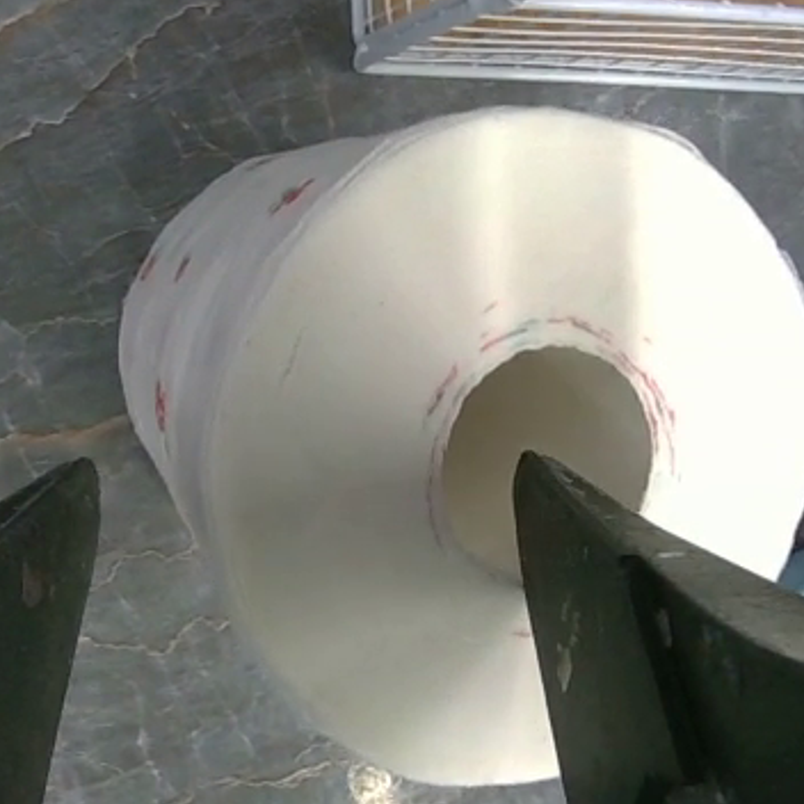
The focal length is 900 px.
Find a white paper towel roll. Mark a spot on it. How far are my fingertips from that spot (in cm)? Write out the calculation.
Where the fingertips would meet: pixel (304, 480), depth ≈ 14.9 cm
White paper towel roll: pixel (380, 318), depth ≈ 12.5 cm
Forward = object depth − fingertip depth = 12.5 − 14.9 = -2.4 cm
Right of the fingertips ≈ 1.1 cm
Down from the fingertips ≈ -2.6 cm
Total distance = √(forward² + right² + down²) = √((-2.4)² + 1.1² + (-2.6)²) = 3.7 cm
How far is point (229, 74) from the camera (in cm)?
22.7
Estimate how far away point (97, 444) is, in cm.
23.3
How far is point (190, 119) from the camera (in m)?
0.23
